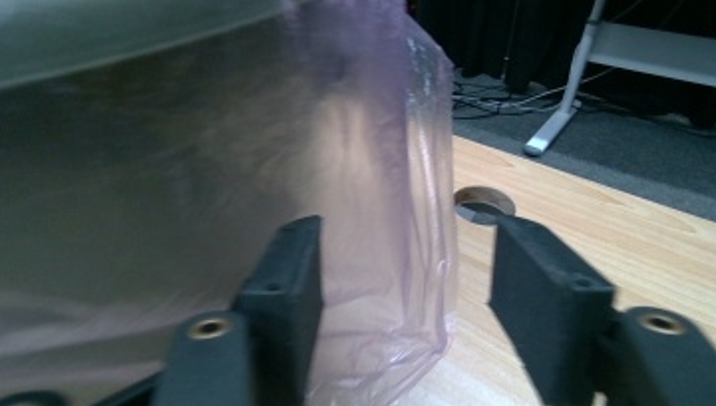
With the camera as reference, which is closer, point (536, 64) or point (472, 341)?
point (472, 341)

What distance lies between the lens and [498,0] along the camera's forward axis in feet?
6.124

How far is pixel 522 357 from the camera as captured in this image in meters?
0.085

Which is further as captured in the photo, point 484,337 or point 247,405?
point 484,337

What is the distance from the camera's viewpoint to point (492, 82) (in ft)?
6.611

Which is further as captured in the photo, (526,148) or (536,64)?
(536,64)

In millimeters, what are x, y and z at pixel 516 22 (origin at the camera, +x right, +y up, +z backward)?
(675, 766, -1834)

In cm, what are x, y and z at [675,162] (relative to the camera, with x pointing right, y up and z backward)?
(114.3, 14.7, -151.5)

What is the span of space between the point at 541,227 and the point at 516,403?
0.157m

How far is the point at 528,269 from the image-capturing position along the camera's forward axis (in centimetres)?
8.2

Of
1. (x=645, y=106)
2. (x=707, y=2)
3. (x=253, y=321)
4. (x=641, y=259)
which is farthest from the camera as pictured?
(x=645, y=106)

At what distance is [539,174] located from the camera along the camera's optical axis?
14.40 inches

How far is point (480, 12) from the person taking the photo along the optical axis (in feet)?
6.321

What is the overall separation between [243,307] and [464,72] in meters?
2.194

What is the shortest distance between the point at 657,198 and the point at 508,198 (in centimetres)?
132.7

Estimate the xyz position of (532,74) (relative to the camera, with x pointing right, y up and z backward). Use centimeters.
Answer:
(77.2, 56.8, -190.1)

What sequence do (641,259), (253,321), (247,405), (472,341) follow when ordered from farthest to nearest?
(641,259)
(472,341)
(253,321)
(247,405)

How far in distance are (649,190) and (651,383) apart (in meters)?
1.630

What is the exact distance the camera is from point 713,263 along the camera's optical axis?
0.281m

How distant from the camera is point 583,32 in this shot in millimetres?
1558

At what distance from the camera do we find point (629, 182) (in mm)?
1426

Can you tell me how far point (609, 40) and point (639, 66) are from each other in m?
0.142

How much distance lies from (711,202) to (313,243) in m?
1.688
